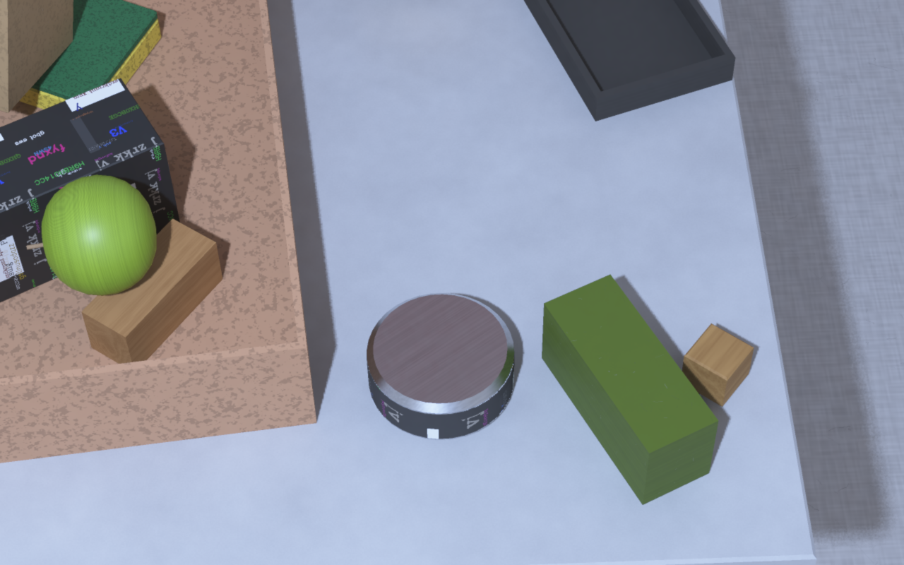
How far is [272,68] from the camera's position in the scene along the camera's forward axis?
1.157 metres

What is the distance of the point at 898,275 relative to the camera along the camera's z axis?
2.043 m

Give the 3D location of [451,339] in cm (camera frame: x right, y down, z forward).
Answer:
(0.0, 3.3, 107.9)

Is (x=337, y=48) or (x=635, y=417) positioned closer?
(x=635, y=417)

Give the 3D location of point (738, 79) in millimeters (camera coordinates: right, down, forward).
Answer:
(339, -240, 2225)

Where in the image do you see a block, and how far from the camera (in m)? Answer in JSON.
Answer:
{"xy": [628, 389], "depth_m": 1.034}

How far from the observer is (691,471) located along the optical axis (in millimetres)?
1050

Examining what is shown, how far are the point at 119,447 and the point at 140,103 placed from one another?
0.877ft

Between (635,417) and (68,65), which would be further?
(68,65)

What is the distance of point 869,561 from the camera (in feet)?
6.000

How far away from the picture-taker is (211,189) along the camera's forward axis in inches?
46.98

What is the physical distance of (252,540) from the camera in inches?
40.97

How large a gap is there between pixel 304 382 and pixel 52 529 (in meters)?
0.162

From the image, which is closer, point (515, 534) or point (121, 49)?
point (515, 534)

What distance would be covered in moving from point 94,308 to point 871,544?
1001mm

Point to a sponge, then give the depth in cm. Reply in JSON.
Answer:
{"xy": [97, 50], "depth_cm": 123.5}

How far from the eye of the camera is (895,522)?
6.087 feet

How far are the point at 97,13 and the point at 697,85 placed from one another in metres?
0.402

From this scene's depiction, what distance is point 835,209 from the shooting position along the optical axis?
2.101 meters
